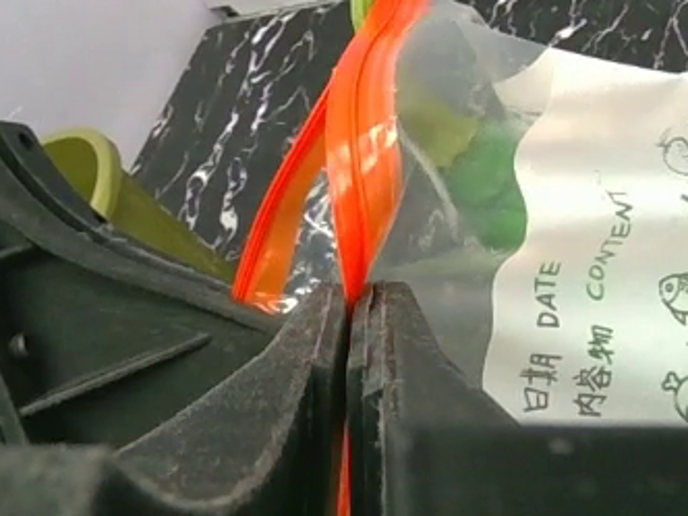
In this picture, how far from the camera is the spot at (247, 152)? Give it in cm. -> ~76 centimeters
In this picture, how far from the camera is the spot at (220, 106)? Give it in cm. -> ~83 centimeters
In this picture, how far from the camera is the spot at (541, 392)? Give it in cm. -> ~16 centimeters
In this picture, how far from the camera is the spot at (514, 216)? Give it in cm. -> ~16 centimeters
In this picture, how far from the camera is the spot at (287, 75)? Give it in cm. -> ~79 centimeters
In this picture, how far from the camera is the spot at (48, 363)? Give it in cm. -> ~24 centimeters
